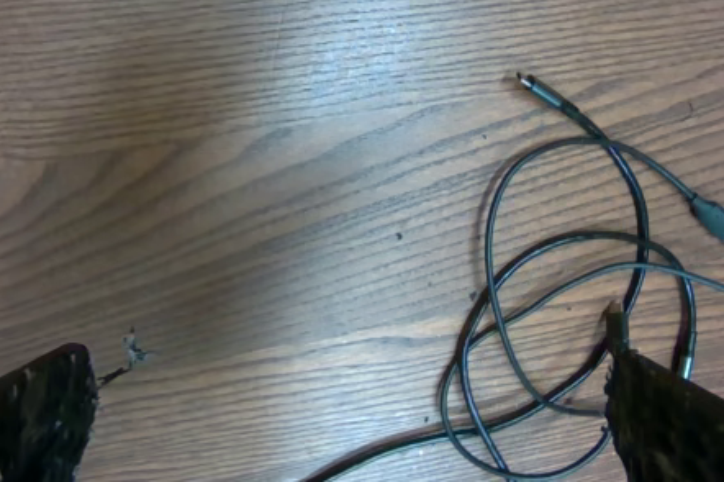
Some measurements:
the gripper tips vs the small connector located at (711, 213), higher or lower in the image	lower
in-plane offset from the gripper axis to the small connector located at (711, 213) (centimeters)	21.0 right and 8.0 down
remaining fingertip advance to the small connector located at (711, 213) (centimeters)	20.5
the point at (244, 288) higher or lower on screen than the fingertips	higher
